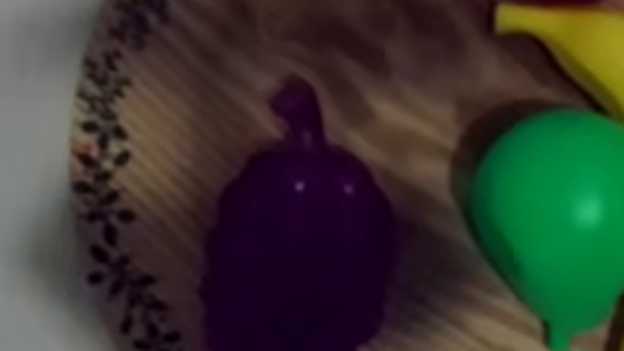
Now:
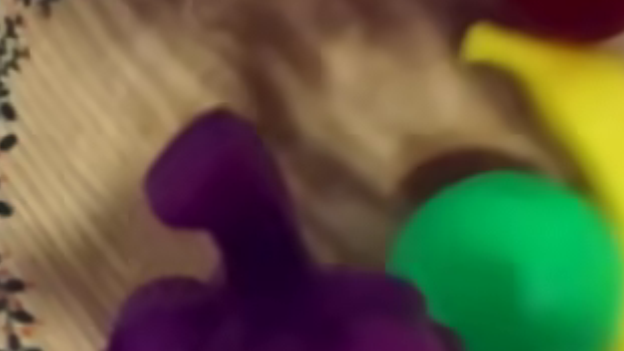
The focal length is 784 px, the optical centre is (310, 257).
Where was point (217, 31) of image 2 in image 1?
[289, 41]
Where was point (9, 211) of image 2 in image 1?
[131, 217]
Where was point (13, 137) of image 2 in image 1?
[126, 153]
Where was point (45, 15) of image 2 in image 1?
[139, 47]
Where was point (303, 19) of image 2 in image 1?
[359, 20]
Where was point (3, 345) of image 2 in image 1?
[142, 336]
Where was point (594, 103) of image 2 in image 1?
[604, 46]
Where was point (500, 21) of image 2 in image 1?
out of view
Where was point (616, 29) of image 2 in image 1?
out of view
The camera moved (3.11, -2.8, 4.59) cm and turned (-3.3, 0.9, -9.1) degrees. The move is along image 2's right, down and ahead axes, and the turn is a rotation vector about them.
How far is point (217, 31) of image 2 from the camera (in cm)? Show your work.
In image 1: (289, 41)
Lens distortion: too large to triangulate
Estimated depth ≈ 23.2 cm
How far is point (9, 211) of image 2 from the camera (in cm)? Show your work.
In image 1: (131, 217)
Lens distortion: too large to triangulate
Estimated depth ≈ 24.6 cm
